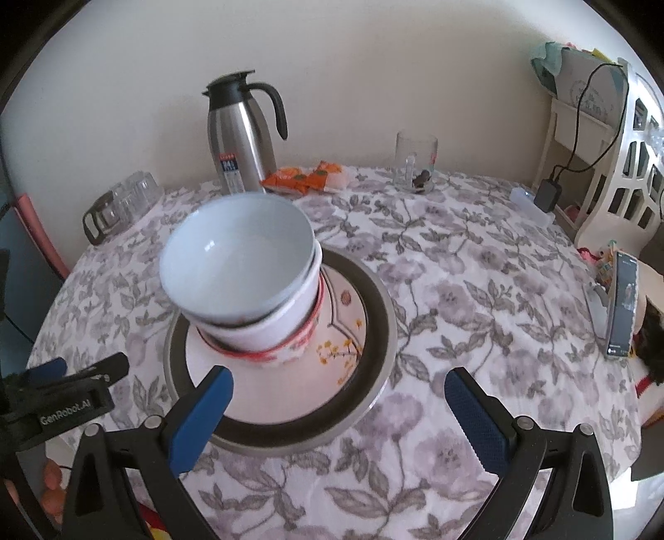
Say the depth of the surface at (x=152, y=240). -> 44.8 cm
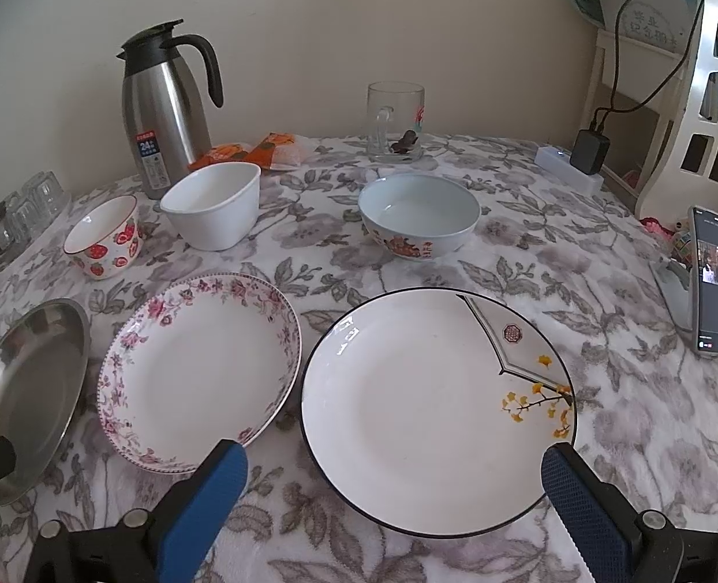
Say the depth of the surface at (x=93, y=377). -> 26.3 cm
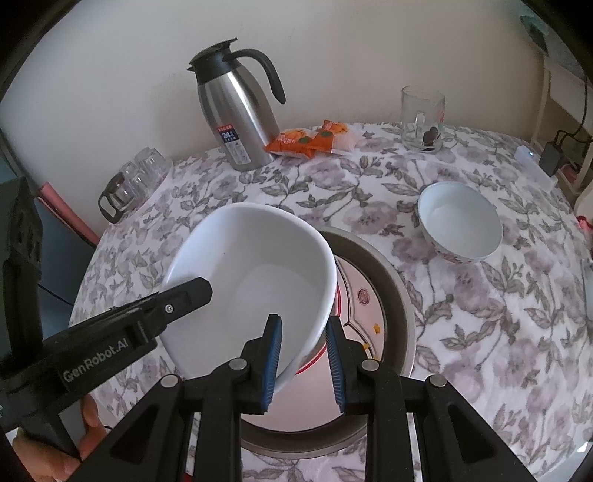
Say the depth of the surface at (x=294, y=225). -> 12.3 cm
